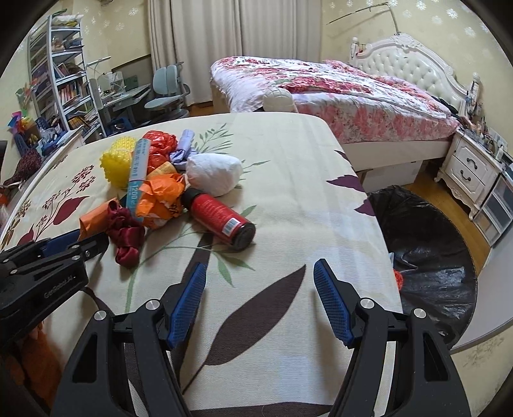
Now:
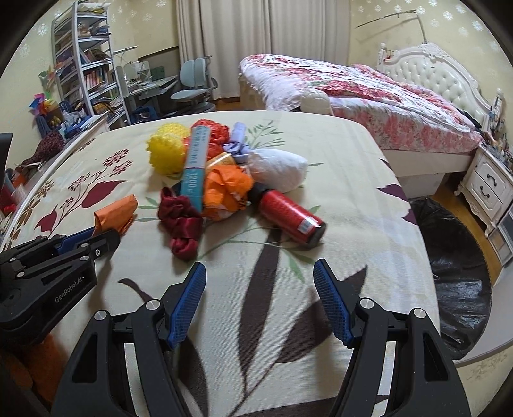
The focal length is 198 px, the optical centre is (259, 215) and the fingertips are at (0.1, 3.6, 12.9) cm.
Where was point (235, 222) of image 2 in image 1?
[171, 229]
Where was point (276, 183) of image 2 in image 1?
[209, 187]
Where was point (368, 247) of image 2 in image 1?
[308, 245]
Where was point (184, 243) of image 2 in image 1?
[125, 251]
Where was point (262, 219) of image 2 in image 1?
[196, 223]
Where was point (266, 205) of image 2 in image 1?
[195, 210]
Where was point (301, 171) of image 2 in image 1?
[231, 172]
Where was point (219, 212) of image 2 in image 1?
[154, 220]
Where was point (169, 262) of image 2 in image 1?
[117, 270]
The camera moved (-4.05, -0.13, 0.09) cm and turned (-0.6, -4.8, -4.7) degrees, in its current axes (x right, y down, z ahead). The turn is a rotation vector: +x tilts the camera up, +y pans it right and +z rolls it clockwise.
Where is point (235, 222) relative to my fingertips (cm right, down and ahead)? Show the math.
Match in image 1: (171, 229)
Lens distortion: too large to triangulate
Depth by eye ≈ 15.8 cm
Right of the camera = (x − centre x) × depth / focal length = (235 − 259) × 15.8 / 198 = -1.9 cm
Down from the camera = (y − centre y) × depth / focal length = (222 − 215) × 15.8 / 198 = 0.6 cm
From the fingertips = (right, down, depth) − fingertips = (-1.9, 0.6, 15.8) − (0.1, 3.6, 12.9) = (-2.0, -3.0, 2.9) cm
Between the fingers? no
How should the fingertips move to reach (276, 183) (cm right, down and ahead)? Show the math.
Match in image 1: (209, 187)
Lens distortion: small
Without the rotation = (209, 187) rotated by (0.6, 4.8, 4.7) degrees = (229, 182)
Disparity in x = 229 − 276 = -47 px
Pixels from centre = 229 − 259 = -30 px
Depth = (focal length × move right − pixels from centre × move ahead) / disparity = (198 × (-4.05) − (-30) × 0.09) / (-47) = (-801.9 − (-2.7)) / (-47) = -799.2 / (-47) = 17.0 cm
Right of the camera = (x − centre x) × depth / focal length = (276 − 259) × 17.0 / 198 = 1.5 cm
Down from the camera = (y − centre y) × depth / focal length = (183 − 215) × 17.0 / 198 = -2.7 cm
From the fingertips = (right, down, depth) − fingertips = (1.5, -2.7, 17.0) − (0.1, 3.6, 12.9) = (1.4, -6.3, 4.1) cm
Between the fingers? no
